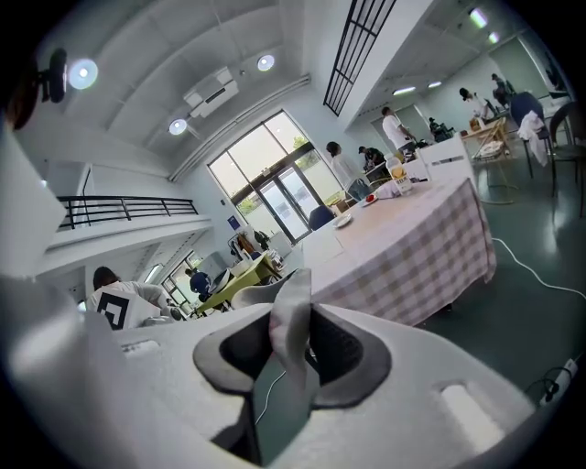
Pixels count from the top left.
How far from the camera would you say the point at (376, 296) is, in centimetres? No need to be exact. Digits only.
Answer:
33
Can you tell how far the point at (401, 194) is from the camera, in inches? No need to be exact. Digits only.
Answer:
20
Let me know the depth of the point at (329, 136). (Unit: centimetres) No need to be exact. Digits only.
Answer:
396
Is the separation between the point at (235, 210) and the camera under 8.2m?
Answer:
yep
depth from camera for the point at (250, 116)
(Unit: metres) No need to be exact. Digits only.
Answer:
3.73
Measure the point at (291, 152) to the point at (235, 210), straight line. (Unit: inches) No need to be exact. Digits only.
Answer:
106
